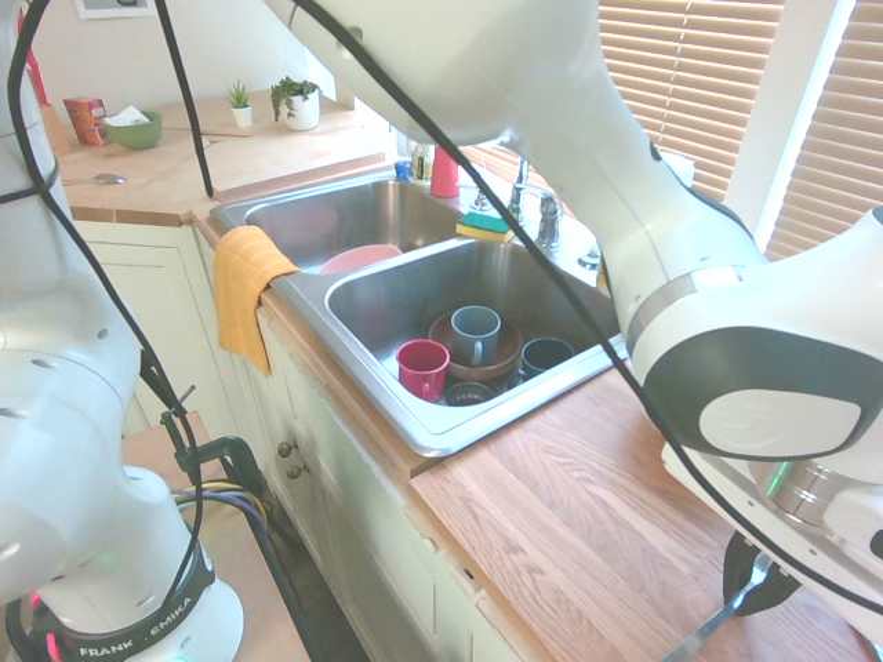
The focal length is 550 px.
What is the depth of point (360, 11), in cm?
18.0
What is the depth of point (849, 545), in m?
0.320
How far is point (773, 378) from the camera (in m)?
0.245
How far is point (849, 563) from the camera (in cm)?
33.7
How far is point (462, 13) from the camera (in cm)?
17.6
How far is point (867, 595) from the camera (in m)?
0.331
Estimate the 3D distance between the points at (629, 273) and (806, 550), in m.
0.219
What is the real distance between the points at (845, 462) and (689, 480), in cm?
14.9
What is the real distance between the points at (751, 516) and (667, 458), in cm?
7.4
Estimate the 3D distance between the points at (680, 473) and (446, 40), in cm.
38.4
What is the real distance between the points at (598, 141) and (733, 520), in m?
0.296
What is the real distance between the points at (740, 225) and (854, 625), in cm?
26.3
